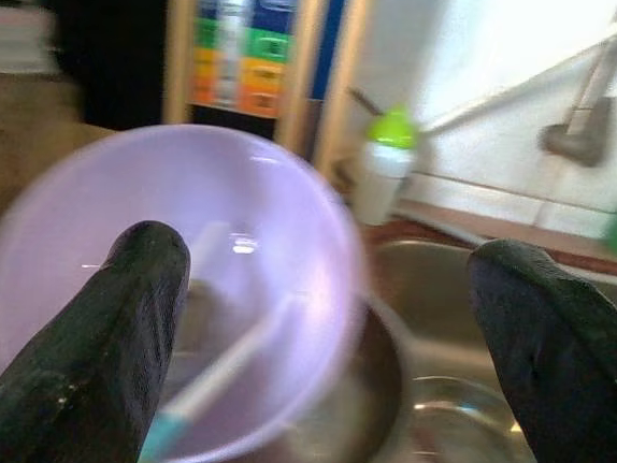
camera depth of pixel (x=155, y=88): 32 cm
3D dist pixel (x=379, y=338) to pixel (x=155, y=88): 24 cm
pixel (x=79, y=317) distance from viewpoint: 6 cm
